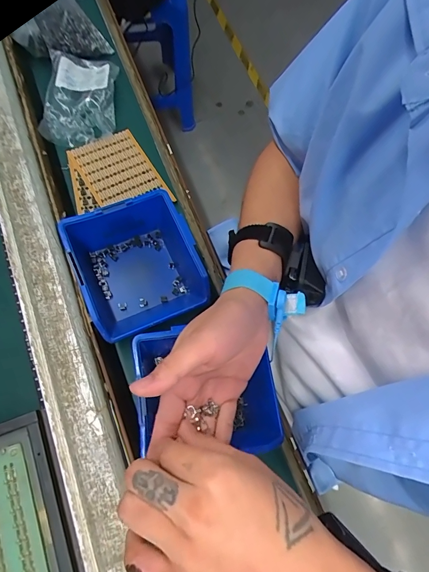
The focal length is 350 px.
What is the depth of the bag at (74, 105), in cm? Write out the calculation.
Opposite edges: (70, 54), (70, 148)
Actual span ≈ 13.0 cm
Span in the image = 148 − 54 = 94 px
Depth = focal length × actual span / span in the image = 350 × 13.0 / 94 = 48.4 cm
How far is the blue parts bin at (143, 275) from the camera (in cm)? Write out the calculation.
Opposite edges: (113, 204), (160, 324)
Actual span ≈ 14.2 cm
Span in the image = √((160 − 113)² + (324 − 204)²) = 129 px
Depth = focal length × actual span / span in the image = 350 × 14.2 / 129 = 38.5 cm
